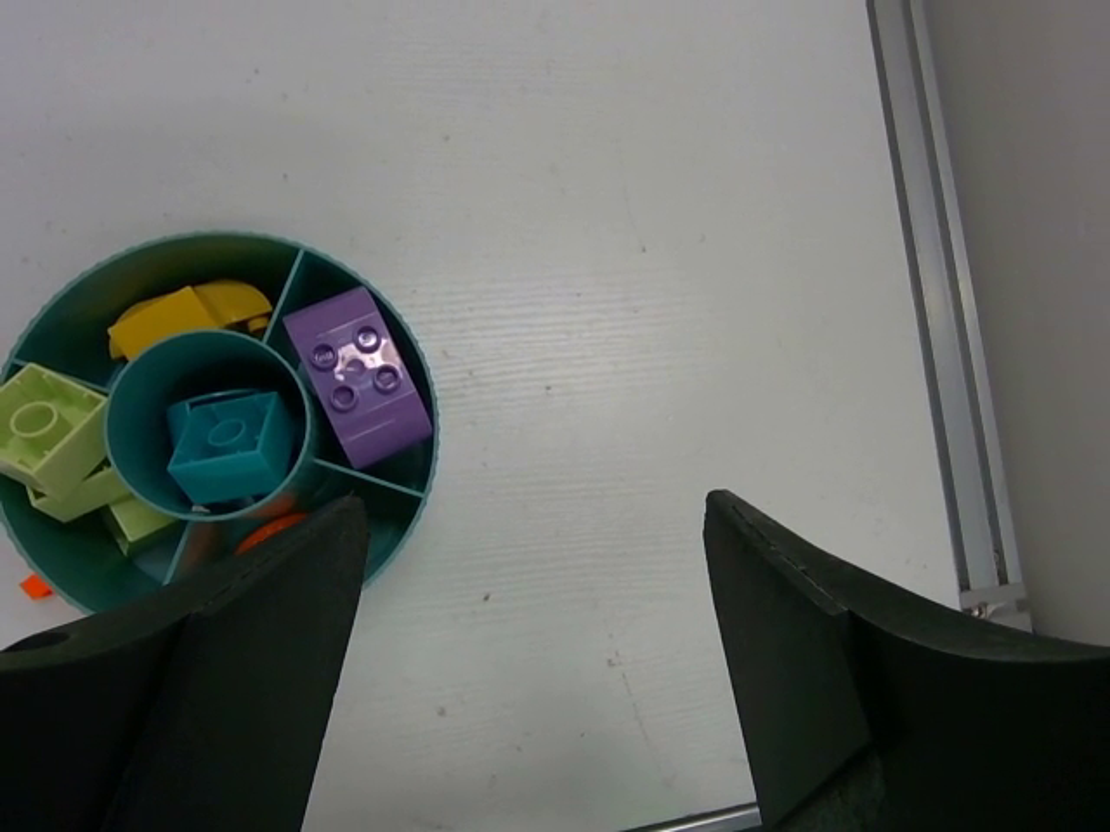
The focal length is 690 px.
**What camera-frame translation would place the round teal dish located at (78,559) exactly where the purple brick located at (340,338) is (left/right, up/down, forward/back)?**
right: 3.9 inches, up: 3.1 inches, back: 0.3 inches

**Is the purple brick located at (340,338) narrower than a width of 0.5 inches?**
nope

